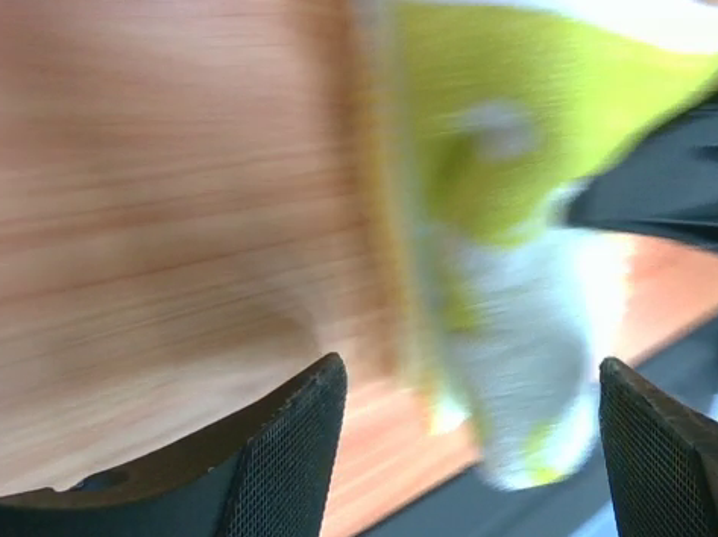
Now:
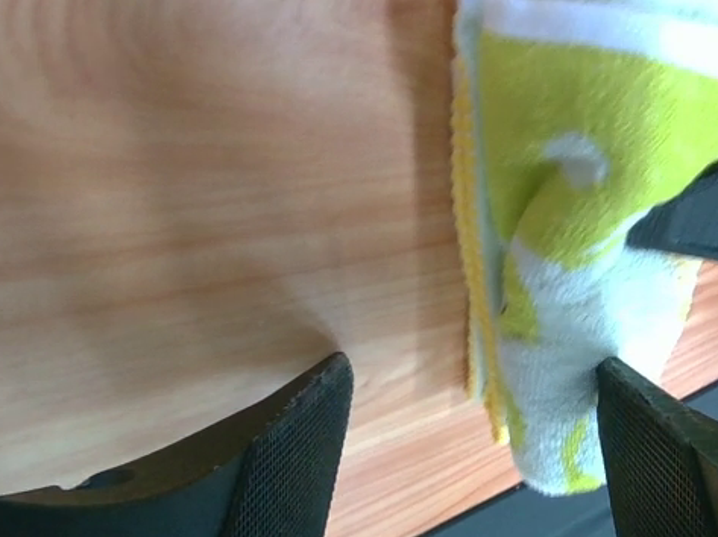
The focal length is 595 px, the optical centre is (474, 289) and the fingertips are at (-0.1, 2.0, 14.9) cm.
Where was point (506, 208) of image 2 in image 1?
[432, 187]
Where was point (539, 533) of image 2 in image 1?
[479, 521]
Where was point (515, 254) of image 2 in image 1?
[448, 237]
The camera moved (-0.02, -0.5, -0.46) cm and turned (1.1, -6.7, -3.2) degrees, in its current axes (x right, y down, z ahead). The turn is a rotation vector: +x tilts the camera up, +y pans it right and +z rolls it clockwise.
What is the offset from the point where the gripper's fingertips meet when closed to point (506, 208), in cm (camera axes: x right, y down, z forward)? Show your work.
Same point in image 1: (432, 187)
Lens distortion: small
With the camera's turn undone = (432, 187) rotated by (-1.1, 6.7, 3.2) degrees = (507, 199)
Shift in y = 199 - 208 = -9 px, too small to triangulate
Estimated depth: about 13.0 cm
Right of the camera = (x - centre x) * depth / focal length = (506 - 474) * 13.0 / 595 = 0.7 cm
Down from the camera = (y - centre y) * depth / focal length = (208 - 289) * 13.0 / 595 = -1.8 cm
Offset = (right, down, depth) - fingertips = (0.7, -1.8, 13.0) - (-0.1, 2.0, 14.9) = (0.8, -3.8, -1.9) cm
Would closing now pinch that exact spot? no
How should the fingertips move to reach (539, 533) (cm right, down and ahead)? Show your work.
Same point in image 1: (479, 521)
Lens distortion: small
With the camera's turn undone = (479, 521) rotated by (-1.1, 6.7, 3.2) degrees = (536, 538)
Shift in y = 538 - 533 = 5 px, too small to triangulate
Estimated depth: about 26.3 cm
Right of the camera = (x - centre x) * depth / focal length = (539 - 474) * 26.3 / 595 = 2.9 cm
Down from the camera = (y - centre y) * depth / focal length = (533 - 289) * 26.3 / 595 = 10.8 cm
Offset = (right, down, depth) - fingertips = (2.9, 10.8, 26.3) - (-0.1, 2.0, 14.9) = (3.0, 8.8, 11.4) cm
Would closing now pinch that exact spot? no
